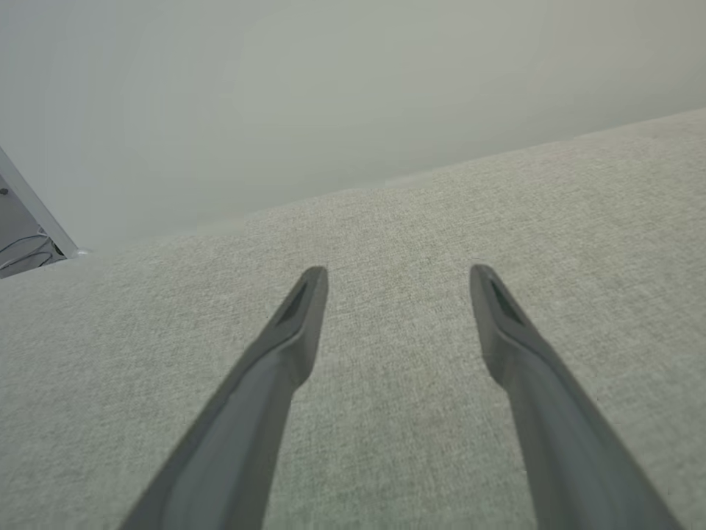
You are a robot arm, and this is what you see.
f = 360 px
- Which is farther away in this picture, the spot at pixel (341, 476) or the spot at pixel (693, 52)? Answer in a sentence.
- The spot at pixel (693, 52) is more distant.
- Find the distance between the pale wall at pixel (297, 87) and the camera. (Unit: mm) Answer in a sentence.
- The pale wall at pixel (297, 87) sits about 455mm away.
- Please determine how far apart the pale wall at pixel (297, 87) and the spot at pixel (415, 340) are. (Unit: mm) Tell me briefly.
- Straight line: 415mm.
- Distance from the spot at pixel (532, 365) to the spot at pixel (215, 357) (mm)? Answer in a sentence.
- The distance is about 133mm.
